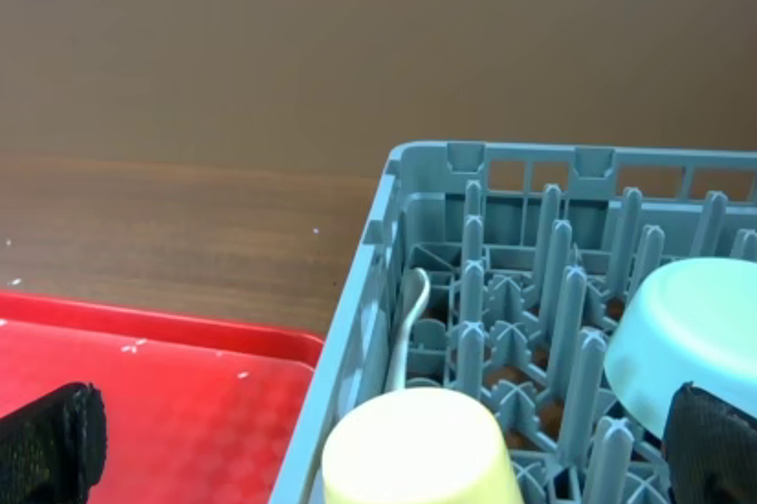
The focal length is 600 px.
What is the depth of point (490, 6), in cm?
55.4
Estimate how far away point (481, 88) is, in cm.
58.7
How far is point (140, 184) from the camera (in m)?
0.646
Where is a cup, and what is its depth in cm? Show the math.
Pixel: (418, 473)
Edges: (323, 458), (508, 458)
Size in the image = 508 - 323 = 185 px
Actual size ~ 5.5 cm
Distance from the camera = focal length * actual size / size in the image = 600 * 5.5 / 185 = 17.8 cm
